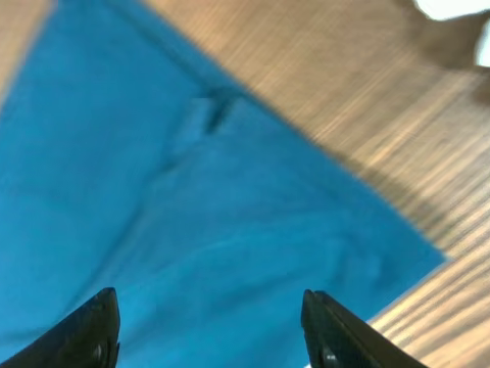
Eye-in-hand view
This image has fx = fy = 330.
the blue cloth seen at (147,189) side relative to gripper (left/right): Left.
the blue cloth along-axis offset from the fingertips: 156 mm.
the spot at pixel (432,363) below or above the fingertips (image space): Below.
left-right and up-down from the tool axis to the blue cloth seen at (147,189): Left 55 mm / down 39 mm.
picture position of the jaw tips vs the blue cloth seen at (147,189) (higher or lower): Lower.
